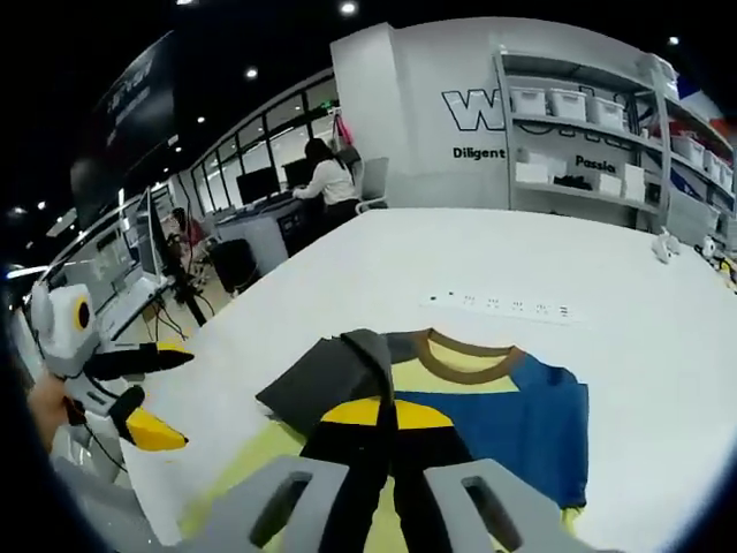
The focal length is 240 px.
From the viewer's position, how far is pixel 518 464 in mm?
154

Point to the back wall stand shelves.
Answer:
[587,128]

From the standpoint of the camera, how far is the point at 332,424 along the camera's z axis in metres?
0.078

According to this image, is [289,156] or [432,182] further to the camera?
[289,156]

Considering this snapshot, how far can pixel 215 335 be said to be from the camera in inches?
16.61

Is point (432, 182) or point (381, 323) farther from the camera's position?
point (432, 182)

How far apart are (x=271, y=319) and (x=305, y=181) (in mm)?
3308

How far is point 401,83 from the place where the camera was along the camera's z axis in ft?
5.704

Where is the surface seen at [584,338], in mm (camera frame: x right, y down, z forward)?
(294, 72, 258)

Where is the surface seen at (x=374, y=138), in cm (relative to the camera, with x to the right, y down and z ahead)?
(-7.9, -150.6, 211.3)

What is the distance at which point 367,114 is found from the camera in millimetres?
1990

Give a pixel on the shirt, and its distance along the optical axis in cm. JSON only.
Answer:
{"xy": [484, 403], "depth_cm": 22.4}

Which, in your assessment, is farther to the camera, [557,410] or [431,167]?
[431,167]

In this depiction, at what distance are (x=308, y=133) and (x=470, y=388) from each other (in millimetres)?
3922

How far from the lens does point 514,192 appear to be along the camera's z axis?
160.8 cm

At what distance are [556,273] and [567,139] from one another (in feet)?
7.457

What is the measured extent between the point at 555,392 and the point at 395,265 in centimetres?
41.4

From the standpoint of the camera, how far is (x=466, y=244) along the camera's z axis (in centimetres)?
57.8

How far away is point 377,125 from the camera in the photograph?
2.025 metres
